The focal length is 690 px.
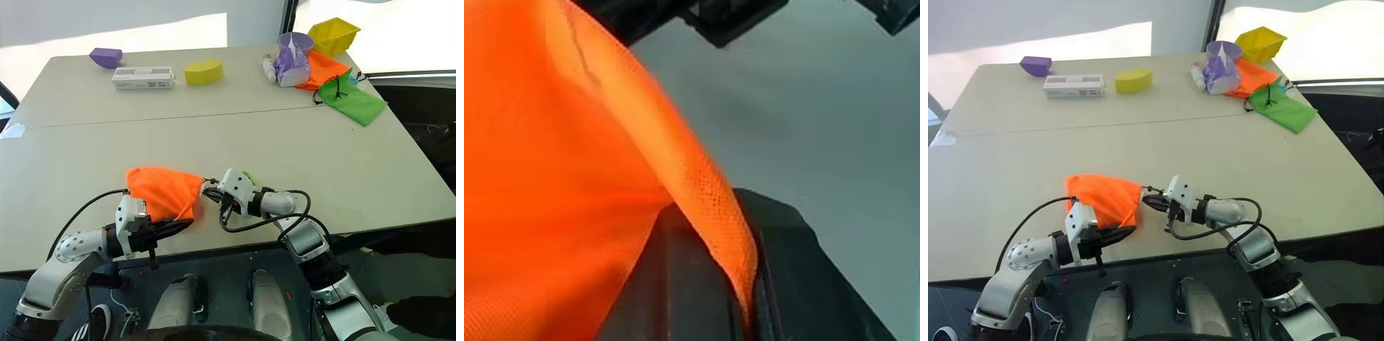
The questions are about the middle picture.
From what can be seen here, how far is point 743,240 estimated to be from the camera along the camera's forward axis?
7.4 cm

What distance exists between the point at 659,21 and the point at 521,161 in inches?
2.55

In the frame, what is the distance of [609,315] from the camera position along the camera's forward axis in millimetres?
68

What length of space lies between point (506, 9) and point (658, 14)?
0.061 m

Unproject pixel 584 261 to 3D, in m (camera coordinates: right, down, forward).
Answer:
(-0.015, 0.013, 0.097)

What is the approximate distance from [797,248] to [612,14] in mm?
79

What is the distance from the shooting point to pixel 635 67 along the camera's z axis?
8.7 cm

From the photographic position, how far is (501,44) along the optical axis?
0.095m

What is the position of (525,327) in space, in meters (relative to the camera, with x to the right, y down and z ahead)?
(-0.022, 0.021, 0.090)

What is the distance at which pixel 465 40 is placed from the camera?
0.311 feet

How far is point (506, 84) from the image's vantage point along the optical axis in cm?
9.7

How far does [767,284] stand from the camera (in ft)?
0.231

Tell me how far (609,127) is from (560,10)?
1.7cm

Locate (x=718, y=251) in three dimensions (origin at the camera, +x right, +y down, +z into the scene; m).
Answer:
(0.003, 0.009, 0.073)

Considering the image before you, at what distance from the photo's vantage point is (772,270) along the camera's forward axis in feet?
0.235

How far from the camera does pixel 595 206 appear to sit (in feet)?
0.329
